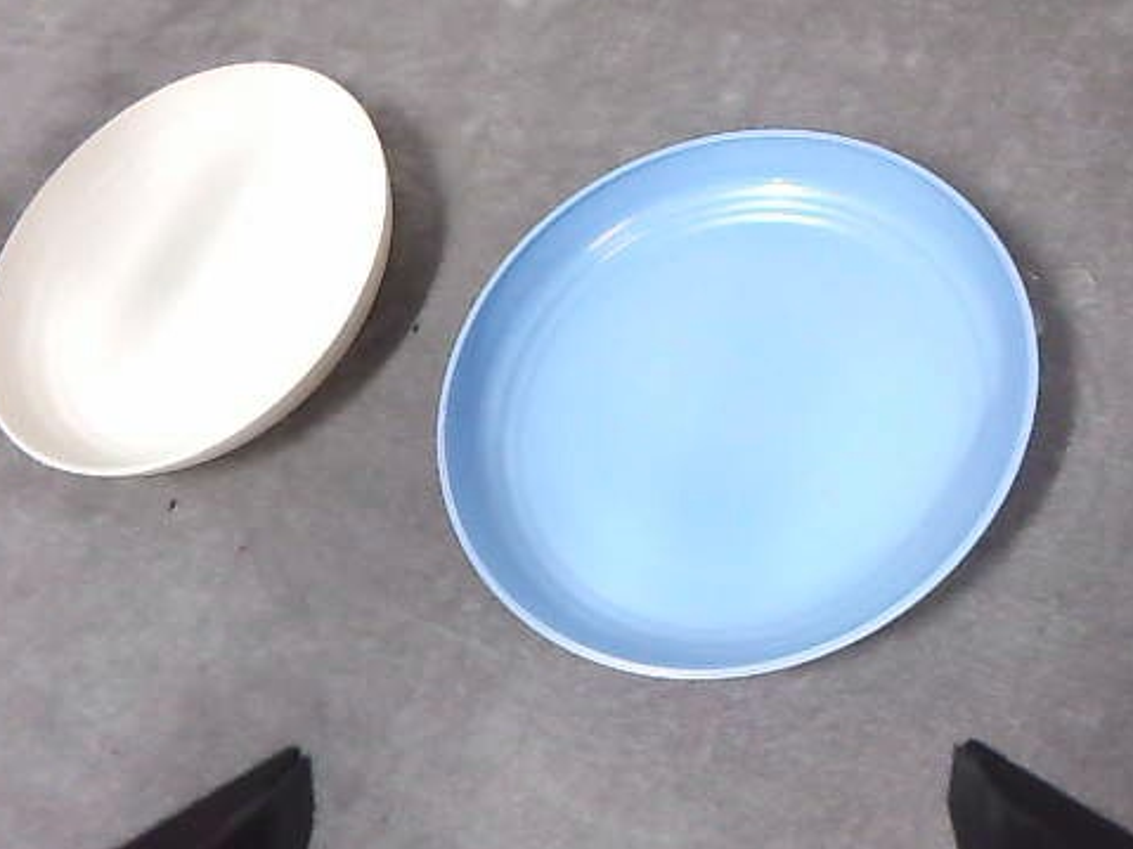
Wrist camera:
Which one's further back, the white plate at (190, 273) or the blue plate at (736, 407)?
The white plate.

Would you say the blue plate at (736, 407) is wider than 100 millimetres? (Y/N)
Y.

